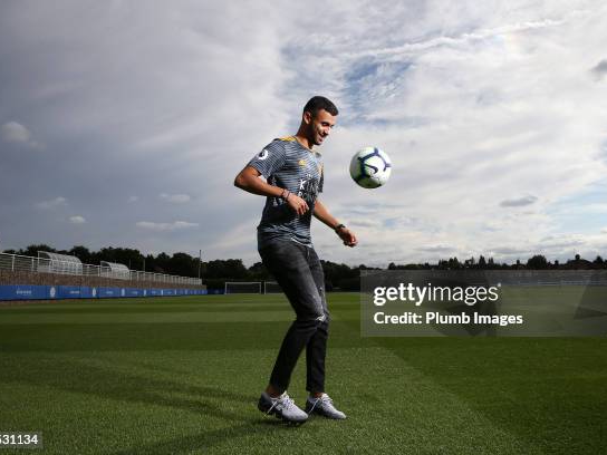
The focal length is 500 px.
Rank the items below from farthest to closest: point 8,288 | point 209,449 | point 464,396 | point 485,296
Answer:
point 8,288 > point 485,296 > point 464,396 > point 209,449

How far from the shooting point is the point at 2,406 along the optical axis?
4.05m

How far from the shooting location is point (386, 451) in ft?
9.55

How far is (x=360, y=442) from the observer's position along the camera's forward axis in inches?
121

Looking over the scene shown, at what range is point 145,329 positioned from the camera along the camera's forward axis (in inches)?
461

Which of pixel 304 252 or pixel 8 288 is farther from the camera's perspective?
pixel 8 288

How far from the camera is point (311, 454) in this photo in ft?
9.39

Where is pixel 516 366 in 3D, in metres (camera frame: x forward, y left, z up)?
(5.88, -2.49, -1.63)

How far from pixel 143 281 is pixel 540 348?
189 ft

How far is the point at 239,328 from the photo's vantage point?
11.7 meters

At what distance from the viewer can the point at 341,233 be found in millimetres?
4284

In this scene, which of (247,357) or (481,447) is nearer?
(481,447)

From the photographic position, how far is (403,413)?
12.3 ft

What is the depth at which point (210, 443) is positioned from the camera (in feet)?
10.1

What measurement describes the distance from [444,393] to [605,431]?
4.59ft

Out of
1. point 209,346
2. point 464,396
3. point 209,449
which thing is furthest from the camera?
point 209,346

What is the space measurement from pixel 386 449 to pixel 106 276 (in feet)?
159

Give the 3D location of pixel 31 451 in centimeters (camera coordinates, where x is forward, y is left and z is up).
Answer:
(294, 161, -133)

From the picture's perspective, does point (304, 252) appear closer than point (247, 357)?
Yes

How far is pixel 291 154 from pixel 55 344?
7.15m

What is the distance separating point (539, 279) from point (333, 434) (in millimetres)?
64412

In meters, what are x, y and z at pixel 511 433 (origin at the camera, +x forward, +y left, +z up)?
(3.26, -1.35, -1.34)

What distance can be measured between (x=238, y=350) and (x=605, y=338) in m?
6.24
